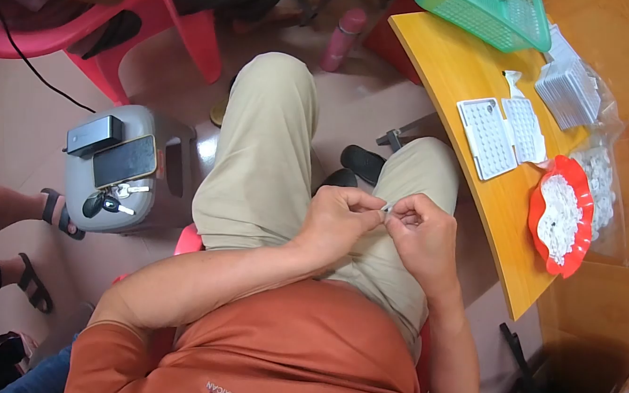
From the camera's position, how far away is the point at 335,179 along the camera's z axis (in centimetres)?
88.6

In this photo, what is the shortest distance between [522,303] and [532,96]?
43.5cm

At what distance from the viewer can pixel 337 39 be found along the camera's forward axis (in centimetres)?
71.2

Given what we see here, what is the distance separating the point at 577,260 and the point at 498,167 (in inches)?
11.03

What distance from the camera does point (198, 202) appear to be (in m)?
0.360

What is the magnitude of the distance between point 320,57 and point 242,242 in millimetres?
785

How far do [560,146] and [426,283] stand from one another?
19.68 inches

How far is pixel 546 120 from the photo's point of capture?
0.459m

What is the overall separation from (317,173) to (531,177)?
1.987ft

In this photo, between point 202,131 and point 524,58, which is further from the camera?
point 202,131

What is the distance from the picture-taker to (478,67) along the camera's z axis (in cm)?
42.5

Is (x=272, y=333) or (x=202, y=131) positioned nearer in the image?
(x=272, y=333)

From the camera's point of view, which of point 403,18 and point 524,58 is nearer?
point 403,18

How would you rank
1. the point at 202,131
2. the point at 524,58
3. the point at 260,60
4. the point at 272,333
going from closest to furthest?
1. the point at 272,333
2. the point at 260,60
3. the point at 524,58
4. the point at 202,131

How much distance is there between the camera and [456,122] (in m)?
0.401

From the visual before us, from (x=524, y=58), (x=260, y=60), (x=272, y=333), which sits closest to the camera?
(x=272, y=333)

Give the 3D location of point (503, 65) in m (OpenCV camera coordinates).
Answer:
(0.363, -0.272, 0.445)

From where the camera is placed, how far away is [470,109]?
39.9 cm

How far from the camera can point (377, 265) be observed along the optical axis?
1.439 feet

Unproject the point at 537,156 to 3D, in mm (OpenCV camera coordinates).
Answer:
(422, -86, 432)

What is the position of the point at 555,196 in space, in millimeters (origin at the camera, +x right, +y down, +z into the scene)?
(465, -8, 419)

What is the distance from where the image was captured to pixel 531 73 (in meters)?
0.459

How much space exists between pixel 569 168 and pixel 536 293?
268 millimetres
